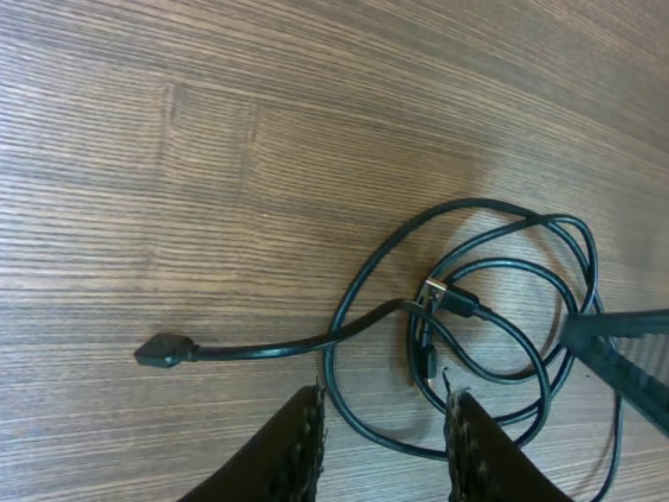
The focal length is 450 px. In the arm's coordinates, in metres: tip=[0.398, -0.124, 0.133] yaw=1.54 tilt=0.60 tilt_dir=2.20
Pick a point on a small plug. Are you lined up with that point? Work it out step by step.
Small plug: pixel (165, 349)
Spot straight below the gripper: (247, 293)
Offset right in the picture ~ -0.039 m
Offset up in the picture ~ -0.019 m
Picture right, in the arm's axes = (cos(yaw), sin(yaw)) = (cos(1.54), sin(1.54)) = (0.031, 1.000)
Picture up, in the arm's axes = (-sin(yaw), cos(yaw)) = (-1.000, 0.031)
Move = offset right * picture right + offset up * picture up = -0.039 * (0.031, 1.000) + (-0.019) * (-1.000, 0.031) = (0.018, -0.040) m
Goal = tip + move = (0.398, -0.124) + (0.018, -0.040) = (0.416, -0.164) m
Length of the move = sqrt(0.018**2 + (-0.040)**2) = 0.044 m
Lined up (within 0.02 m)? 0.044 >= 0.02, so no
